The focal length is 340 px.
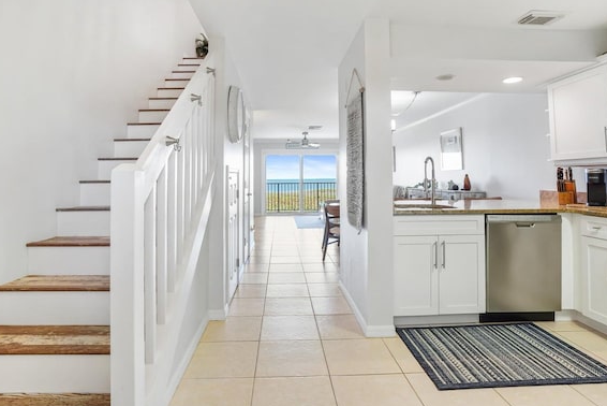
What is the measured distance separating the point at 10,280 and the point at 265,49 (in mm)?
2671

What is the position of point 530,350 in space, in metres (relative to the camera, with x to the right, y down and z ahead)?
(1.56, 1.02, 2.39)

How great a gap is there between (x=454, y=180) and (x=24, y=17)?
6275 millimetres

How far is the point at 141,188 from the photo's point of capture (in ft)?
4.31

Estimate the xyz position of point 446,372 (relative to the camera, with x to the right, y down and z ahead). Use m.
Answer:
(0.87, 1.03, 2.11)

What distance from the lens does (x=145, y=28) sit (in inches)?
144

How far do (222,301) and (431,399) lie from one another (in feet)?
5.79

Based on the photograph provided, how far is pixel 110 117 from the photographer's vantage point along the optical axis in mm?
2901

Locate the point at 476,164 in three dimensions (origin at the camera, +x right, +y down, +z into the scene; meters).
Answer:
(2.84, -0.62, 5.66)

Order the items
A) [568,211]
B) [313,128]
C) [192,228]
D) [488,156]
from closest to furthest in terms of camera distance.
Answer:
[192,228] < [568,211] < [488,156] < [313,128]

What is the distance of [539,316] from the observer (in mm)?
2914

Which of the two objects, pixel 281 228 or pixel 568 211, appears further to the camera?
pixel 281 228

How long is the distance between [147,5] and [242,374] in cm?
389

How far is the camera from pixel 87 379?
5.07ft

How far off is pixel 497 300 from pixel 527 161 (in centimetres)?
248

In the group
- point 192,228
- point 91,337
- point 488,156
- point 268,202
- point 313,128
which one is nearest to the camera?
point 91,337

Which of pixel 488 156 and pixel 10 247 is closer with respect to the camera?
pixel 10 247

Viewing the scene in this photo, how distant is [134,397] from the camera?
4.30 feet

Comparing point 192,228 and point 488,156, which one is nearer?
point 192,228

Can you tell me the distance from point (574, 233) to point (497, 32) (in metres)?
1.77

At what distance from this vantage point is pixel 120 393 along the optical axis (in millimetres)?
1298

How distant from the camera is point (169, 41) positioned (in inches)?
174

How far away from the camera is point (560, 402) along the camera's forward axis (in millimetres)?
1825
